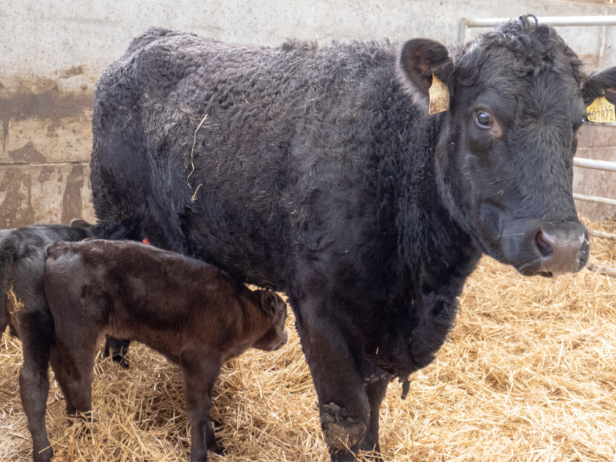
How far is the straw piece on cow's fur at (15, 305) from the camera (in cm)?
265.6
